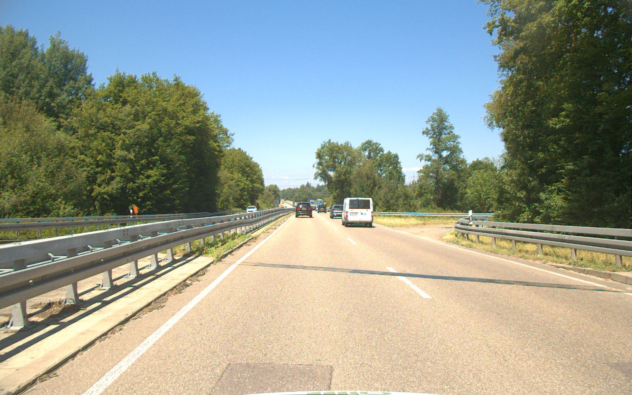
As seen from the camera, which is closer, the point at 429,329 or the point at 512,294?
the point at 429,329

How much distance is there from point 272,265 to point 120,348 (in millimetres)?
7431

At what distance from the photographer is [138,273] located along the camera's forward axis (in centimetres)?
991

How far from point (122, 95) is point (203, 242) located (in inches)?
1968

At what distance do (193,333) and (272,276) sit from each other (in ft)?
15.4

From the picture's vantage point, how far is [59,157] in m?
39.3

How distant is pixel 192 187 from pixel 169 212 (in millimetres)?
7483

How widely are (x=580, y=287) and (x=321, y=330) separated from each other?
5966 mm

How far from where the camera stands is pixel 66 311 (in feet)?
22.7

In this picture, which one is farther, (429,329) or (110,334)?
(429,329)

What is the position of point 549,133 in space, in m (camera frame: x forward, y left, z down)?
(19.66, -8.46, -2.16)

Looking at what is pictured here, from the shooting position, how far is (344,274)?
11278mm

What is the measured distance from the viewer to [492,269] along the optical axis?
12476mm

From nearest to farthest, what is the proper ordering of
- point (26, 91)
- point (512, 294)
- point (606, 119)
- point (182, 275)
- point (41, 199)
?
point (512, 294) < point (182, 275) < point (606, 119) < point (41, 199) < point (26, 91)

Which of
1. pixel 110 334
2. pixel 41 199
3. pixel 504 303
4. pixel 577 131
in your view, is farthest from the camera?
pixel 41 199

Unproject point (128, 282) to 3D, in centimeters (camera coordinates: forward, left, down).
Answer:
(939, 340, 149)

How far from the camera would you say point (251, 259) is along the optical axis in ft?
47.2

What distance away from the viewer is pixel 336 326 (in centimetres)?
665

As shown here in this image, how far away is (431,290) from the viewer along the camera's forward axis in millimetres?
9349

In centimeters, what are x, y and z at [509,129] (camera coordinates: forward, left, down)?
(2180, -774, -254)

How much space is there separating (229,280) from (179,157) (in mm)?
51895

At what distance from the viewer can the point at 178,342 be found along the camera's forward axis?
5.79 meters

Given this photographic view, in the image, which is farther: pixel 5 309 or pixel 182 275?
pixel 182 275
